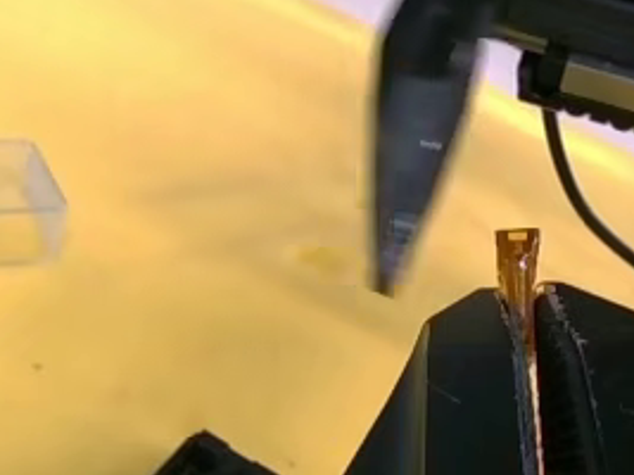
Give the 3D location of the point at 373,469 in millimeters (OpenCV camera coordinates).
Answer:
(4, 17, 69)

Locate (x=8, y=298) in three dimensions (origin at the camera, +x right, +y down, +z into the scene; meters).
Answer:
(-0.089, 0.018, 0.285)

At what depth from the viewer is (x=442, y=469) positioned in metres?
0.065

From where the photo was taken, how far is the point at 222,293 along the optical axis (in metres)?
0.321

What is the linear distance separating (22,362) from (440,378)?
21.7cm

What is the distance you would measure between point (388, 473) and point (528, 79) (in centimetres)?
12.7

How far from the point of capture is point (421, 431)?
6.9 cm

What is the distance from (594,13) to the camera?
0.163 m

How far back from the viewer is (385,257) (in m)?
0.159

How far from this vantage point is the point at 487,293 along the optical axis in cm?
8.9

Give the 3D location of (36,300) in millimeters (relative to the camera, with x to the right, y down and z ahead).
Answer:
(-82, 19, 288)

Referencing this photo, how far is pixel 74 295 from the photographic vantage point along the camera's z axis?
0.296m

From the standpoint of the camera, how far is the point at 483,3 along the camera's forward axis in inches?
6.36

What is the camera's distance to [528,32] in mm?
173
